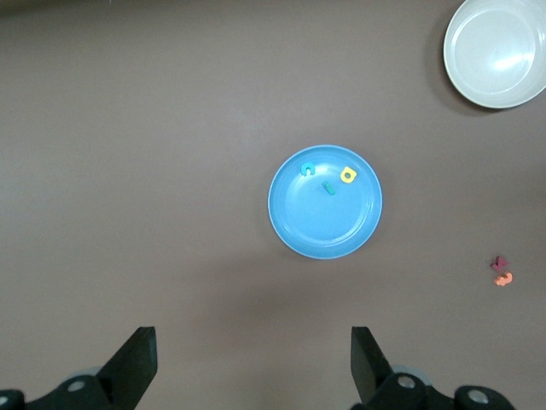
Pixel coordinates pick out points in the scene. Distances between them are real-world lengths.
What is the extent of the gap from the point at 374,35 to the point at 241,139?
28.9 centimetres

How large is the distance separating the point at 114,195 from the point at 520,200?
733mm

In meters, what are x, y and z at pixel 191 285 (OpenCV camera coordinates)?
(-0.156, 0.142, 0.611)

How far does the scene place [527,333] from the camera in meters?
0.616

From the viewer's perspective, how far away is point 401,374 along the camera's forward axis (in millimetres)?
109

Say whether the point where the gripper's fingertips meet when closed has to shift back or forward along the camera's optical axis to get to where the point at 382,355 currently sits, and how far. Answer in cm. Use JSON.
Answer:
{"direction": "back", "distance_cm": 4.2}

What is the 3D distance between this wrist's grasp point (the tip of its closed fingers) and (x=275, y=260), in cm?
44.2

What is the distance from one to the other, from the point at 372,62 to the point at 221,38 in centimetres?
26.3

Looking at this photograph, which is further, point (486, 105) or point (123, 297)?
point (123, 297)

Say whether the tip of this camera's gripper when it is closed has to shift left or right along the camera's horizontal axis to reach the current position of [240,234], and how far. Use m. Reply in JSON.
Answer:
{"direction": "left", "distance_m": 0.054}

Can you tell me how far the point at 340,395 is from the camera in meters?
0.632

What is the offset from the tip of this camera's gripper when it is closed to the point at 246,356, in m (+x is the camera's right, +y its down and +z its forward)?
(-0.044, 0.218, 0.460)

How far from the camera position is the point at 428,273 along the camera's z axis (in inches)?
23.86

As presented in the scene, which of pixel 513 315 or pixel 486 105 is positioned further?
pixel 513 315

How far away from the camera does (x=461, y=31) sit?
1.823 ft

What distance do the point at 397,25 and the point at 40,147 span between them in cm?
66.2

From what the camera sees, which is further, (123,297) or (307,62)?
(123,297)

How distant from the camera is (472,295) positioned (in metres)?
0.610

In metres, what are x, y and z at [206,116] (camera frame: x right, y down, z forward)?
(-0.122, -0.161, 0.579)

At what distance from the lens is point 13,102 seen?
57.8cm

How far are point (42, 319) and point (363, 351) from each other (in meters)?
0.703

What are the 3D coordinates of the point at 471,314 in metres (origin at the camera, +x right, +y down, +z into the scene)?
(0.366, 0.198, 0.614)

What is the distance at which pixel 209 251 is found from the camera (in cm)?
60.4

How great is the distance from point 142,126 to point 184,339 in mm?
399

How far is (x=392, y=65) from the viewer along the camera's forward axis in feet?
1.862
